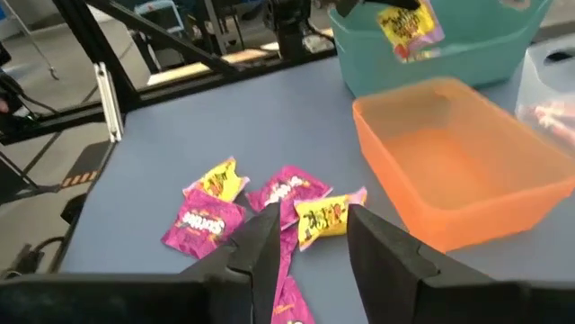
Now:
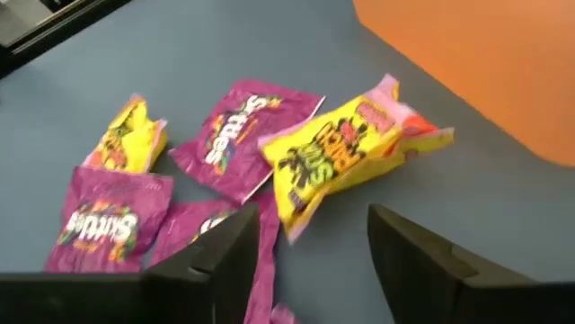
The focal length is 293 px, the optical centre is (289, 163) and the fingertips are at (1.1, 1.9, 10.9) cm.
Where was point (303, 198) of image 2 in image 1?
[311, 233]
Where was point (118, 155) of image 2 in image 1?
[215, 188]
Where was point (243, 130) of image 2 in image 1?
[287, 194]
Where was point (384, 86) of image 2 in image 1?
[359, 193]
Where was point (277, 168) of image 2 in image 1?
[301, 217]
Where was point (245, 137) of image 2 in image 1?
[288, 198]
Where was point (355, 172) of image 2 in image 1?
[335, 228]
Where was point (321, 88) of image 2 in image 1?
[331, 183]
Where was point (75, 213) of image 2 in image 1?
[188, 213]
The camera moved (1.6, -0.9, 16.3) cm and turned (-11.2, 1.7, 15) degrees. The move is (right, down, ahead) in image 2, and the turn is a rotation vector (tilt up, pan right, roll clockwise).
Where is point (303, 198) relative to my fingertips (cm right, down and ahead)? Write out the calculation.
In image 1: (311, 233)
Lens distortion: small
Without the rotation = (311, 233) rotated by (11.2, -1.7, -15) degrees = (311, 168)
Disparity in y = 168 - 198 = -30 px
Pixels from centre = 168 - 163 = 5 px
Depth = (focal length · move down - pixels from centre · move ahead) / disparity = (293 · (-0.9) - 5 · 16.3) / (-30) = (-263.7 - 81.5) / (-30) = -345.2 / (-30) = 11.5 cm
Right of the camera = (x - centre x) · depth / focal length = (303 - 289) · 11.5 / 293 = 0.5 cm
Down from the camera = (y - centre y) · depth / focal length = (198 - 163) · 11.5 / 293 = 1.4 cm
Offset = (right, down, depth) - fingertips = (0.5, 1.4, 11.5) - (1.1, 1.9, 10.9) = (-0.6, -0.5, 0.6) cm
Between the fingers? maybe
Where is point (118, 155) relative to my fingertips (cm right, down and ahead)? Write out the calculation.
In image 1: (215, 188)
Lens distortion: small
Without the rotation = (215, 188) rotated by (11.2, -1.7, -15) degrees = (208, 151)
Disparity in x = 208 - 118 = 90 px
Pixels from centre = 208 - 289 = -81 px
Depth = (focal length · move right - pixels from centre · move ahead) / disparity = (293 · 1.6 - (-81) · 16.3) / 90 = (468.8 - (-1320.3)) / 90 = 1789.1 / 90 = 19.9 cm
Right of the camera = (x - centre x) · depth / focal length = (118 - 289) · 19.9 / 293 = -11.6 cm
Down from the camera = (y - centre y) · depth / focal length = (155 - 163) · 19.9 / 293 = -0.5 cm
Offset = (right, down, depth) - fingertips = (-11.6, -0.5, 19.9) - (1.1, 1.9, 10.9) = (-12.7, -2.4, 9.0) cm
Between the fingers? no
